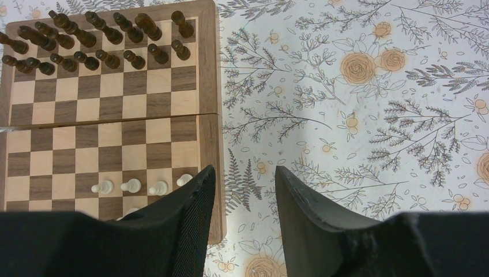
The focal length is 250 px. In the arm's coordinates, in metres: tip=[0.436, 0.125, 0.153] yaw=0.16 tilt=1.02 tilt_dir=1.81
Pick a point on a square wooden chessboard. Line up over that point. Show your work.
Square wooden chessboard: at (119, 124)
Spot straight below the gripper: (263, 173)
Gap right in the picture: about -0.169 m
Gap up in the picture: about 0.059 m
Picture right, in the arm's axes = (cos(yaw), sin(yaw)) = (cos(0.16), sin(0.16)) = (0.987, 0.159)
Picture up, in the arm's axes = (-sin(yaw), cos(yaw)) = (-0.159, 0.987)
Move = gap right * picture right + gap up * picture up = -0.169 * (0.987, 0.159) + 0.059 * (-0.159, 0.987) = (-0.176, 0.031) m
New position = tip + move = (0.436, 0.125) + (-0.176, 0.031) = (0.260, 0.156) m
Length of the move = sqrt((-0.176)^2 + 0.031^2) = 0.179 m
Lined up already (within 0.02 m)? 0.179 >= 0.02, so no
